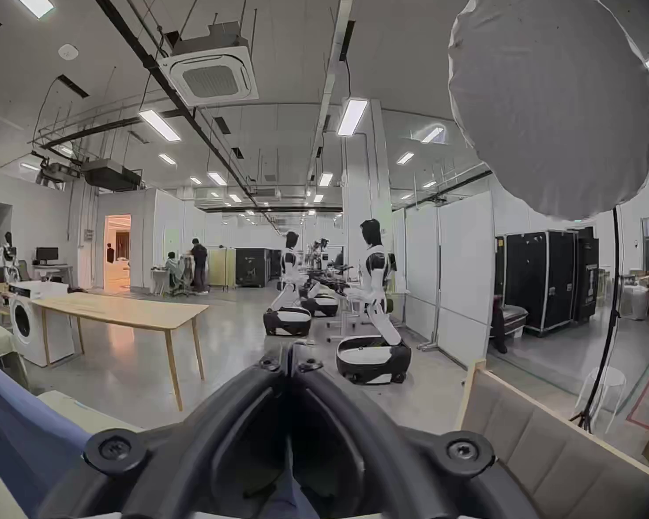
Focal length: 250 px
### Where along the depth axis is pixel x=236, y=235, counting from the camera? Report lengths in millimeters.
roughly 7834 millimeters

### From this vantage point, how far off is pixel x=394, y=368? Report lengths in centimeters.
roughly 212.0 centimeters

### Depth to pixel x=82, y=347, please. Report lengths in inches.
roughly 72.2 inches

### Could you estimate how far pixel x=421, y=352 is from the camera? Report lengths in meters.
roughly 2.896 meters

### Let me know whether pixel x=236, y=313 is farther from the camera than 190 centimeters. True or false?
true

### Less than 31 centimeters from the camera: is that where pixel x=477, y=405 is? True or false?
false

